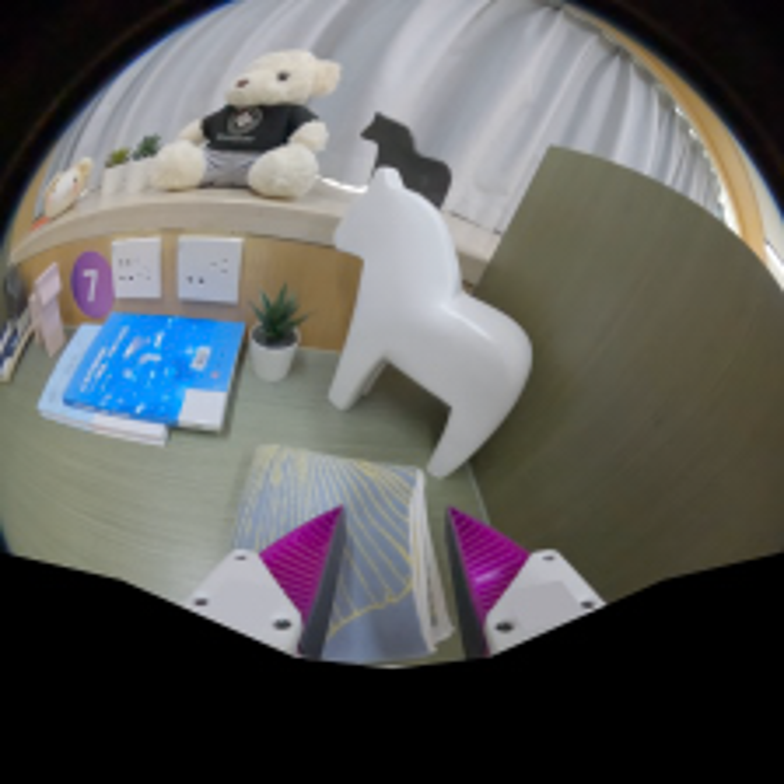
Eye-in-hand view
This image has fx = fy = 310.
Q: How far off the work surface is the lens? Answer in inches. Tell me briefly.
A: The camera is 11 in above the work surface.
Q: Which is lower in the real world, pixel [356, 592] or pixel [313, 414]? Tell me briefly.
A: Of pixel [356, 592] and pixel [313, 414], pixel [313, 414] is lower.
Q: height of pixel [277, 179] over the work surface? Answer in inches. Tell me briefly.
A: Measured up from the work surface, pixel [277, 179] is at 9 in.
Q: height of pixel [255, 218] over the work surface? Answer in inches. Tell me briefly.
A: Pixel [255, 218] is 7 in above the work surface.
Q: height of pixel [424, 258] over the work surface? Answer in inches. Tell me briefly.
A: Measured up from the work surface, pixel [424, 258] is at 8 in.
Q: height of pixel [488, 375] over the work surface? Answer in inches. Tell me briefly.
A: Measured up from the work surface, pixel [488, 375] is at 6 in.
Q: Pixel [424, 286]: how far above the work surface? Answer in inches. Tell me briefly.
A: Measured up from the work surface, pixel [424, 286] is at 7 in.
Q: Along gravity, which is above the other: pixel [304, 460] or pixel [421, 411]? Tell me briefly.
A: Of pixel [304, 460] and pixel [421, 411], pixel [304, 460] is higher.
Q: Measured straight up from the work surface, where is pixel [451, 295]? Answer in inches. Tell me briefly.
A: Relative to the work surface, the height of pixel [451, 295] is 7 in.
